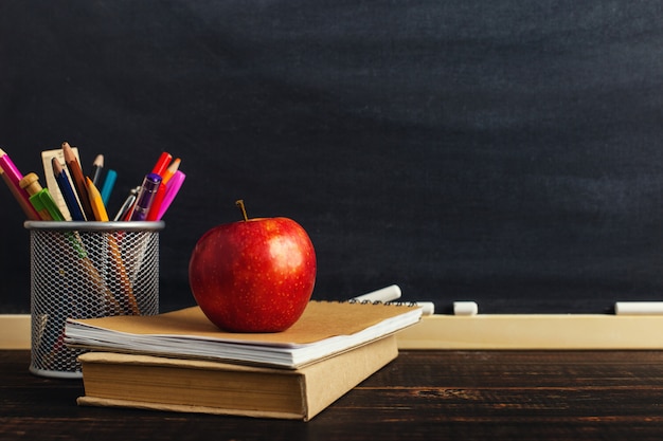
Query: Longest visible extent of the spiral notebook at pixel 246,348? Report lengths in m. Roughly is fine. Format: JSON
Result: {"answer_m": 0.21}
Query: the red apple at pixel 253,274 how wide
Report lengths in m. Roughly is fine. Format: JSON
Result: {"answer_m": 0.08}
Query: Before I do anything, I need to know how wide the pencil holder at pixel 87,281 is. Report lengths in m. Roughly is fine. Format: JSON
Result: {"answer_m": 0.10}
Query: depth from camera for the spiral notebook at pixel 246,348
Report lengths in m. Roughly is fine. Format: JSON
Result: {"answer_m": 0.67}
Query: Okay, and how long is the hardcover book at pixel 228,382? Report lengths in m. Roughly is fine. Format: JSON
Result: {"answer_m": 0.18}
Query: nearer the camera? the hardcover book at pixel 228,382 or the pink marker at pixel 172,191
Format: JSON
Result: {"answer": "hardcover book"}
